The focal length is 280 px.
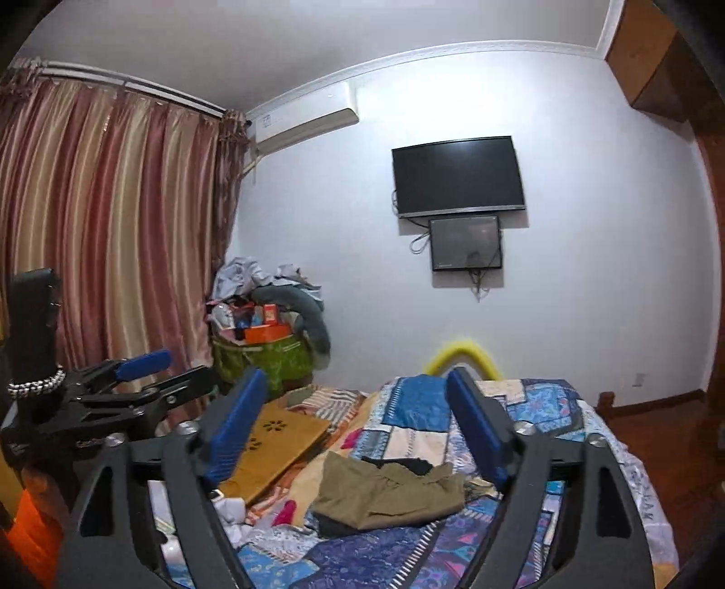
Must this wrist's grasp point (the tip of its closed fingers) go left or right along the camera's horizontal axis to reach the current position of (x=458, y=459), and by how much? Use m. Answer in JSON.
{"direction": "right", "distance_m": 0.268}

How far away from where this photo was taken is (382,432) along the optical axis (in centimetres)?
73.2

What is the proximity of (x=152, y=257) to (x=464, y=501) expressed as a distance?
1876mm

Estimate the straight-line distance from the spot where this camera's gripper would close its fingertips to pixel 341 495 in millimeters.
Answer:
512

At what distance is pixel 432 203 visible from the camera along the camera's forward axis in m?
1.438

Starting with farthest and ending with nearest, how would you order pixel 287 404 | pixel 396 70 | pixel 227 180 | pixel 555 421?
pixel 227 180 > pixel 396 70 > pixel 287 404 > pixel 555 421

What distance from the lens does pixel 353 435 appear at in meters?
0.755

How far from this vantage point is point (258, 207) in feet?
6.768

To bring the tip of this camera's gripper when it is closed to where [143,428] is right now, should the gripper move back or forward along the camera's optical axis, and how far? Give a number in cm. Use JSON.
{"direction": "back", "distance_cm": 3.5}

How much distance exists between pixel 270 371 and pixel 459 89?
2110mm

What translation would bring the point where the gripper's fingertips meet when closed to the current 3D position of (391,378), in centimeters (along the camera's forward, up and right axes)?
(159.9, -45.7, 23.1)

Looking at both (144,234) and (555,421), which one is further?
(144,234)

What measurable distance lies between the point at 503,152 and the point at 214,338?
2169 mm

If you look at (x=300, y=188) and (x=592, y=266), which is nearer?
(x=592, y=266)

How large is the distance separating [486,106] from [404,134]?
56.8cm

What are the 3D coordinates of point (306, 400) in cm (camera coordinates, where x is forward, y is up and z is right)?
(110.4, -41.5, -19.8)

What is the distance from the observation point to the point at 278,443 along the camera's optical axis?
0.757 meters

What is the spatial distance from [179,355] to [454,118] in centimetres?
223.8

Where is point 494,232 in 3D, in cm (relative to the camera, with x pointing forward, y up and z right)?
(131.2, 35.8, 73.4)

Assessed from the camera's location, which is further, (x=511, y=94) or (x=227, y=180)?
(x=227, y=180)

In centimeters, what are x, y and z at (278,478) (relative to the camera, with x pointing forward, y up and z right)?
(61.7, -47.2, -20.1)

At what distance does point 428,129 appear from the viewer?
1445mm

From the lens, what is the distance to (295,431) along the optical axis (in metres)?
0.832

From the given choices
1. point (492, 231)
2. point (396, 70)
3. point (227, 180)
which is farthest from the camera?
point (227, 180)

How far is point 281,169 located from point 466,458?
83.75 inches

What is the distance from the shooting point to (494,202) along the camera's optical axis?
4.241 feet

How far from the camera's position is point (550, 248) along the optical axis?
4.085 feet
